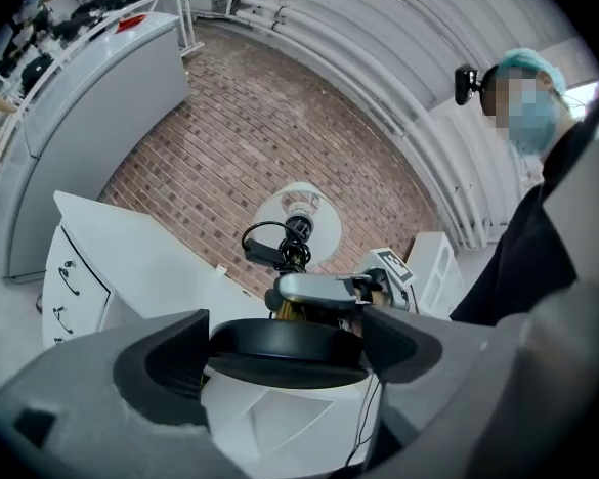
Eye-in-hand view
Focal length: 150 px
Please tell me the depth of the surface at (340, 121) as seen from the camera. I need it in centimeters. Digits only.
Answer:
108.2
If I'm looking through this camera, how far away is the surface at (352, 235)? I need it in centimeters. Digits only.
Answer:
110.0
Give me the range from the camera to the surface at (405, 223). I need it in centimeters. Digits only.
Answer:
131.1
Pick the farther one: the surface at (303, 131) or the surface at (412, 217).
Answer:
surface at (412, 217)
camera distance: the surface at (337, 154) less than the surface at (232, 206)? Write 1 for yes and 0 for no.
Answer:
0
